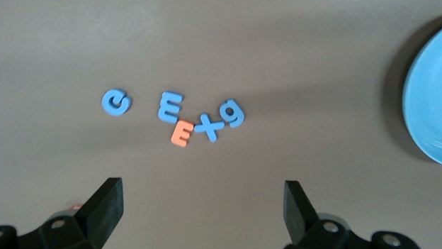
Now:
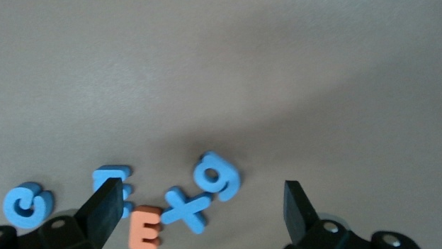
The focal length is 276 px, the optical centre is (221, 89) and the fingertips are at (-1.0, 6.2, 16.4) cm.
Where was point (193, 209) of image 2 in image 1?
[214, 128]
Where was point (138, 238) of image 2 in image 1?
[178, 135]
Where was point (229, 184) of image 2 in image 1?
[238, 119]
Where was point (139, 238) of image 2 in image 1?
[178, 136]
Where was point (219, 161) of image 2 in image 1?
[236, 105]
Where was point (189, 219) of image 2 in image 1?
[210, 132]
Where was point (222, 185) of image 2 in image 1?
[233, 118]
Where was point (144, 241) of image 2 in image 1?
[180, 138]
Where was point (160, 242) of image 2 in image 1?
[189, 141]
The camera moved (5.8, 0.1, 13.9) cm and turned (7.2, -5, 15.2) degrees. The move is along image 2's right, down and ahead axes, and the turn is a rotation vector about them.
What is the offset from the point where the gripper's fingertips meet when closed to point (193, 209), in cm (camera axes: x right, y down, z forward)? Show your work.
In image 1: (214, 128)
Lens distortion: small
Corrected for the turn = (214, 128) rotated by (-7.2, 5, -15.2) degrees = (253, 161)
Parallax in x = 253 - 193 = 60 px
Pixels from centre = 253 - 221 = 32 px
Depth = (focal length · move right - pixels from centre · move ahead) / parallax = (276 · 5.8 - 32 · 13.9) / 60 = (1600.8 - 444.8) / 60 = 1156 / 60 = 19.3 cm
Right of the camera = (x - centre x) · depth / focal length = (193 - 221) · 19.3 / 276 = -2.0 cm
Down from the camera = (y - centre y) · depth / focal length = (209 - 89) · 19.3 / 276 = 8.4 cm
From the fingertips = (right, down, depth) - fingertips = (-2.0, 8.4, 19.3) - (-1.0, 6.2, 16.4) = (-1.0, 2.2, 2.9) cm
Would closing now pinch that exact spot? no
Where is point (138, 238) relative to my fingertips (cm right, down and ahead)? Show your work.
In image 1: (178, 135)
Lens distortion: small
Corrected for the turn = (178, 135) rotated by (-7.2, 5, -15.2) degrees = (220, 178)
Parallax in x = 220 - 138 = 82 px
Pixels from centre = 220 - 221 = -1 px
Depth = (focal length · move right - pixels from centre · move ahead) / parallax = (276 · 5.8 - (-1) · 13.9) / 82 = (1600.8 - (-13.9)) / 82 = 1614.7 / 82 = 19.7 cm
Right of the camera = (x - centre x) · depth / focal length = (138 - 221) · 19.7 / 276 = -5.9 cm
Down from the camera = (y - centre y) · depth / focal length = (238 - 89) · 19.7 / 276 = 10.6 cm
From the fingertips = (right, down, depth) - fingertips = (-5.9, 10.6, 19.7) - (-1.0, 6.2, 16.4) = (-4.9, 4.4, 3.3) cm
Would closing now pinch that exact spot? no
